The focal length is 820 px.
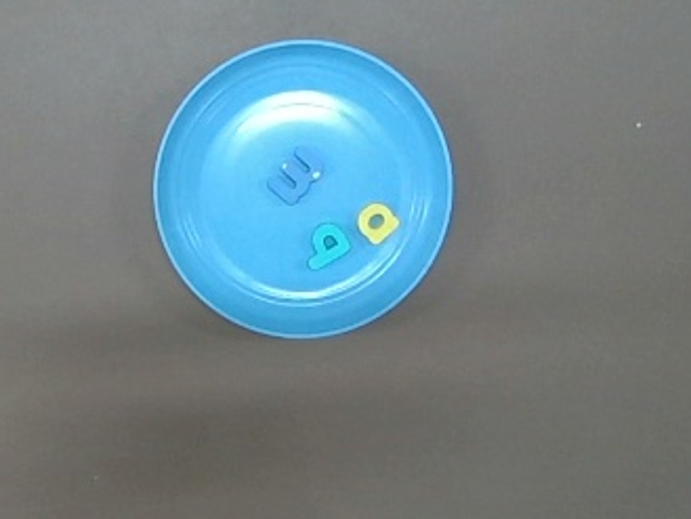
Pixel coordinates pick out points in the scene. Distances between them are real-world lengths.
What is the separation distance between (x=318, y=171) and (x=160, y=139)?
0.110m

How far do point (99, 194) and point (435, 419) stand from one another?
0.946ft

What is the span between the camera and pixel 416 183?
0.559 meters

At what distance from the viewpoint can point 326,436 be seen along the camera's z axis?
59.5 cm

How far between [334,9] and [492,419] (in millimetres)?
309

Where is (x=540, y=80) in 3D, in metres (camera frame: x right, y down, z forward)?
(0.130, -0.121, 0.575)

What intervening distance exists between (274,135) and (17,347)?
0.777 ft

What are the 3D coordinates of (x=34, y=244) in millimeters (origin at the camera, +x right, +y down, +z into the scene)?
(-218, -10, 547)

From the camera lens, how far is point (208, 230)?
0.552m

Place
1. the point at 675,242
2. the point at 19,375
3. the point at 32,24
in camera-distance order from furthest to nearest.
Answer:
1. the point at 675,242
2. the point at 19,375
3. the point at 32,24

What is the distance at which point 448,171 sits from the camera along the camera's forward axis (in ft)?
1.799

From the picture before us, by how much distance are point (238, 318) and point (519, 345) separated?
0.202m

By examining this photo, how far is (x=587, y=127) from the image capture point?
22.99 inches

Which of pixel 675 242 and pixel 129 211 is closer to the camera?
pixel 129 211

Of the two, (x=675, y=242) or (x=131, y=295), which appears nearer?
(x=131, y=295)

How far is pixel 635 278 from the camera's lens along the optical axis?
1.985 feet

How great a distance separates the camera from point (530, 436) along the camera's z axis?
61.4 centimetres

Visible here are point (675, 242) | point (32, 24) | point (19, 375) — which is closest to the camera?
point (32, 24)

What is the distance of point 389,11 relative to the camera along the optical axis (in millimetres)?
554

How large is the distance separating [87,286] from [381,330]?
0.691ft

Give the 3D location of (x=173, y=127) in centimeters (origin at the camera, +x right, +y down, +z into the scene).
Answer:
(-11.4, -8.7, 52.5)

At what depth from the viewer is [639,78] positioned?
22.96 inches
